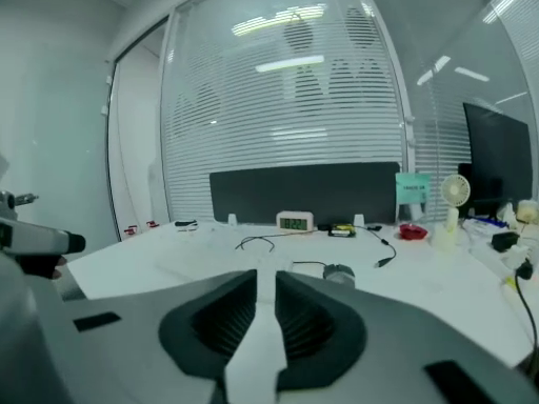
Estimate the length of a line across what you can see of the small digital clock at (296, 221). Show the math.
Real span: about 13.5 cm
Endpoints: (277, 221), (313, 221)
Apparent span = 313 - 277 = 36 px
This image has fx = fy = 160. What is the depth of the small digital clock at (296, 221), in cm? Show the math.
Distance from the camera = focal length * real span / apparent span = 160 * 13.5 / 36 = 60.0 cm
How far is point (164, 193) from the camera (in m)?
0.852
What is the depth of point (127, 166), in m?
1.492
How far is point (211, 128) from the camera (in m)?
0.753
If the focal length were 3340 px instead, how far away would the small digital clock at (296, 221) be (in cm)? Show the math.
Distance from the camera = focal length * real span / apparent span = 3340 * 13.5 / 36 = 1252.5 cm
